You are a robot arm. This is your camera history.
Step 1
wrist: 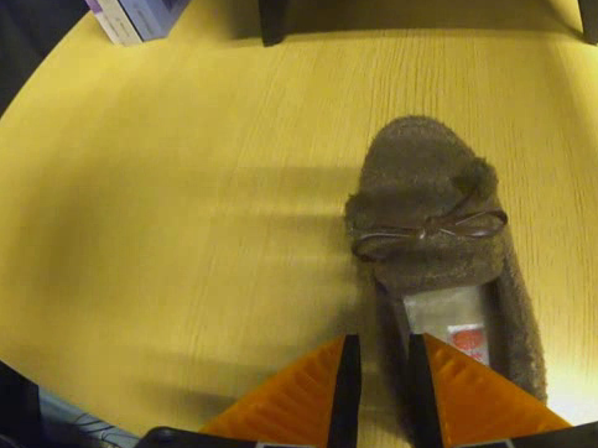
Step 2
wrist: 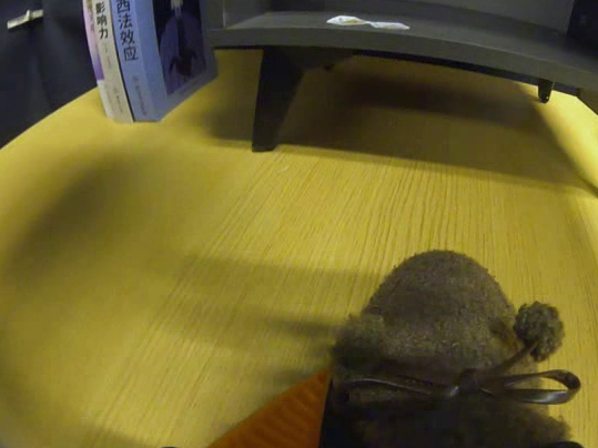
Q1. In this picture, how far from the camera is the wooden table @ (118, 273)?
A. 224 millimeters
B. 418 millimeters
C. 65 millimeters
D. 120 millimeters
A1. A

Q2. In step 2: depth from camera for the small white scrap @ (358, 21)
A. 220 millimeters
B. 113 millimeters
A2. A

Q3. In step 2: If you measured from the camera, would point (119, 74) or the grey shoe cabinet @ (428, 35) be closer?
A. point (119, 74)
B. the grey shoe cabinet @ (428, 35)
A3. B

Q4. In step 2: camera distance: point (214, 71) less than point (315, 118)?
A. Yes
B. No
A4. B

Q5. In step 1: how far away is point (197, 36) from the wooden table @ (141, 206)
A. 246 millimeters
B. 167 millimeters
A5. A

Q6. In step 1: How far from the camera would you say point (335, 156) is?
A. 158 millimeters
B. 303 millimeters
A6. B

